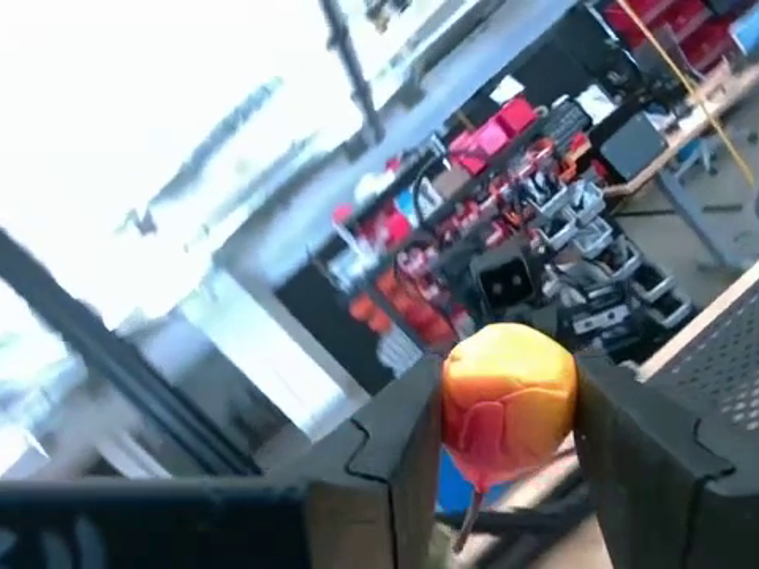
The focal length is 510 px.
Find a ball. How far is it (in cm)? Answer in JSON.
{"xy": [508, 380], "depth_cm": 9.4}
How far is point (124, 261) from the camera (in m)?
3.74
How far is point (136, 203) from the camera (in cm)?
361.7
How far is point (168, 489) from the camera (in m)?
0.04
